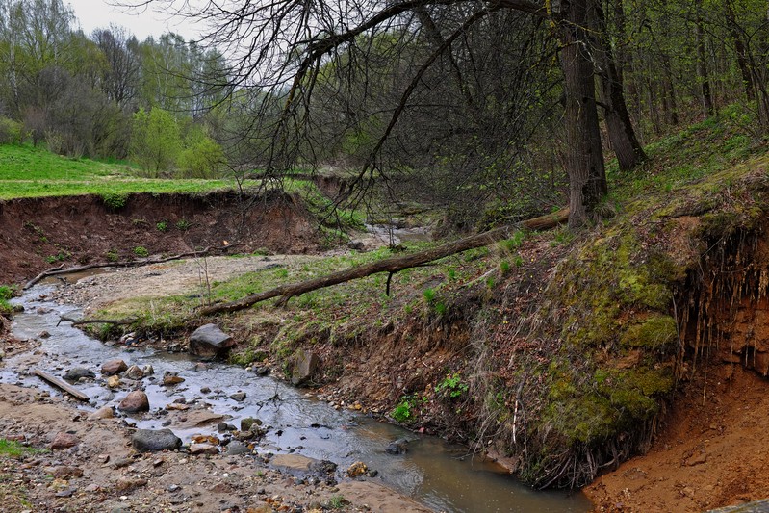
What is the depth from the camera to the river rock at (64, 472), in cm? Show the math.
Opposite edges: (49, 471), (83, 473)
Physical size across the view ≈ 30.9 cm
Size in pixels = sqrt((83 - 49)^2 + (473 - 471)^2) = 34 px
Focal length ≈ 560 px
Distance = focal length * physical size / size in pixels = 560 * 30.9 / 34 = 508.9 cm
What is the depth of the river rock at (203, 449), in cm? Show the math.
Opposite edges: (188, 449), (218, 448)
Physical size across the view ≈ 32.8 cm
Size in pixels = sqrt((218 - 188)^2 + (449 - 448)^2) = 30 px
Distance = focal length * physical size / size in pixels = 560 * 32.8 / 30 = 612.3 cm
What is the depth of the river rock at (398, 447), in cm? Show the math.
Opposite edges: (385, 449), (407, 449)
Physical size across the view ≈ 25.2 cm
Size in pixels = 407 - 385 = 22 px
Distance = focal length * physical size / size in pixels = 560 * 25.2 / 22 = 641.5 cm
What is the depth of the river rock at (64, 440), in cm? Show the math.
Opposite edges: (51, 441), (78, 441)
Physical size across the view ≈ 29.3 cm
Size in pixels = 78 - 51 = 27 px
Distance = focal length * physical size / size in pixels = 560 * 29.3 / 27 = 607.7 cm
